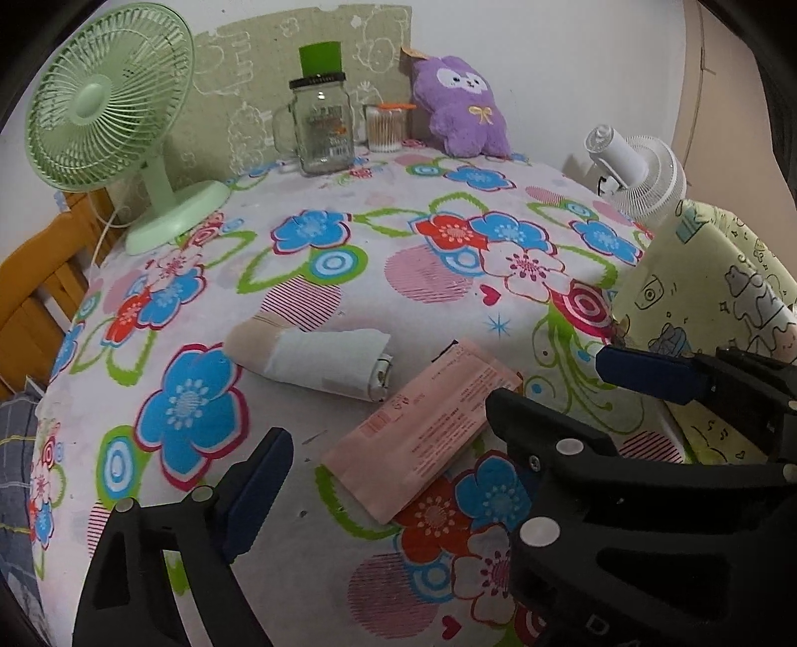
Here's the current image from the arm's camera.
Prompt: To slide the white fan at pixel <637, 169> toward the pink flat packet at pixel <423, 438>, which way should I push it, left or right, from the camera's view? Return JSON.
Response: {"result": "left"}

Prompt: If you stood facing the lens, would the white fan at pixel <637, 169> be on your right compared to the purple plush toy at pixel <463, 110>? Return JSON.
Response: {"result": "no"}

